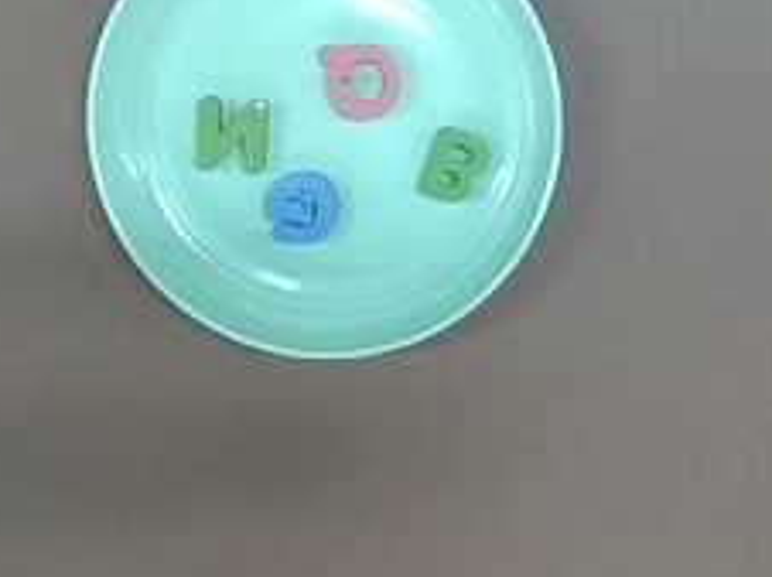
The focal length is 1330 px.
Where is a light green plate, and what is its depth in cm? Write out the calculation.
Position in the image: (326, 128)
Edge pixels: (90, 121), (561, 121)
Size in pixels = 561 − 90 = 471 px
Physical size ≈ 19.8 cm
Distance from the camera = focal length × physical size ÷ size in pixels = 1330 × 19.8 ÷ 471 = 55.9 cm
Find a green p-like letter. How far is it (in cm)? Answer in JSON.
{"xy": [220, 134], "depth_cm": 57.2}
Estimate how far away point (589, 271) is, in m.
0.586
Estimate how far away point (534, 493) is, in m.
0.606
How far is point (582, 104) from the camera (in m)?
0.573
